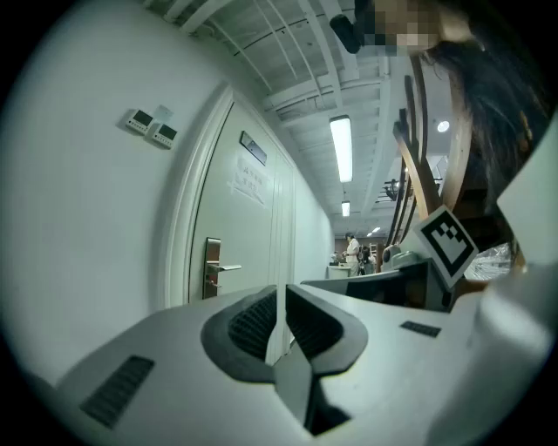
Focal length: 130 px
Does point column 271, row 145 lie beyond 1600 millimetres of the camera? no
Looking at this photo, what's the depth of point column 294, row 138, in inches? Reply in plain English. Point column 294, row 138 appears at a camera distance of 61.2 inches.
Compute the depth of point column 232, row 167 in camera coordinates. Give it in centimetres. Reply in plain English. Point column 232, row 167 is at a depth of 64.6 centimetres.
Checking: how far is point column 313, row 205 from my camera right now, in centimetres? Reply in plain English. Point column 313, row 205 lies at roughly 220.1 centimetres from the camera.
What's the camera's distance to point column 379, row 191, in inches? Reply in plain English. Point column 379, row 191 appears at a camera distance of 90.7 inches.
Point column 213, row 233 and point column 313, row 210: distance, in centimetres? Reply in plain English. The vector from point column 213, row 233 to point column 313, row 210 has a length of 187.5 centimetres.
